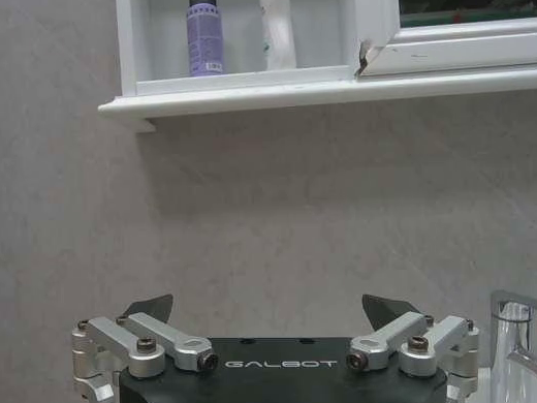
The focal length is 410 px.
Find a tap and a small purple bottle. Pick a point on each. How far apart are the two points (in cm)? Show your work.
Tap: pixel (512, 361), depth ≈ 47.6 cm
Small purple bottle: pixel (202, 25), depth ≈ 48.9 cm
Difference in the image plane ≈ 54.6 cm
Depth difference = 48.9 - 47.6 = 1.3 cm
Distance = √(difference in the image plane² + depth difference²) = √(54.6² + 1.3²) = 54.6 cm
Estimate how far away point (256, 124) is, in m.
0.57
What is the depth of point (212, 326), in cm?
58.5
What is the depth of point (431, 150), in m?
0.56
